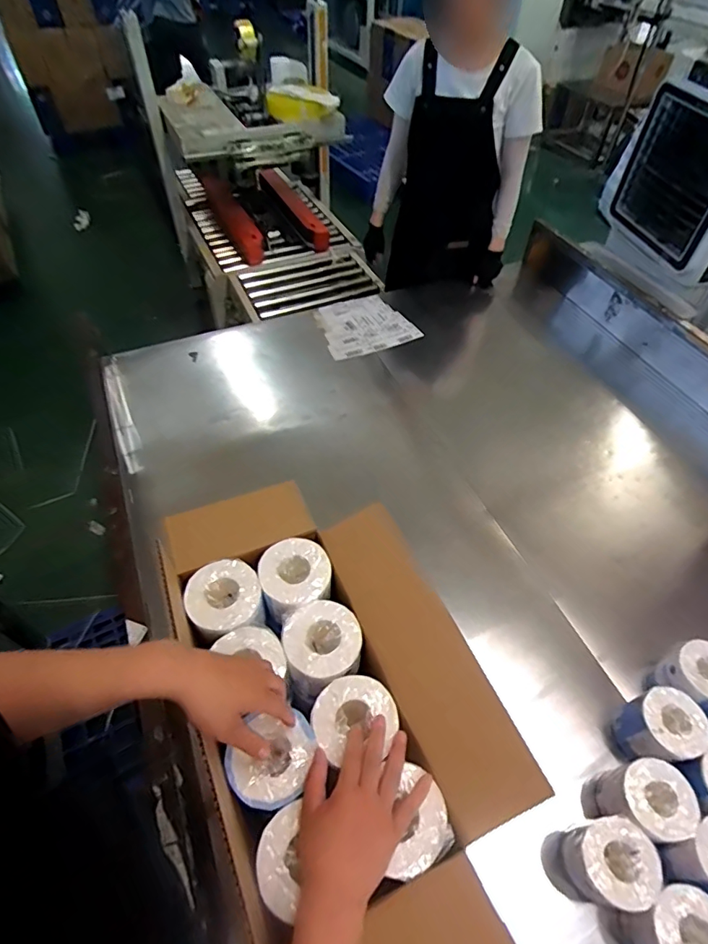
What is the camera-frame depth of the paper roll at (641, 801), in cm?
75.1
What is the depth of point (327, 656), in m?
0.597
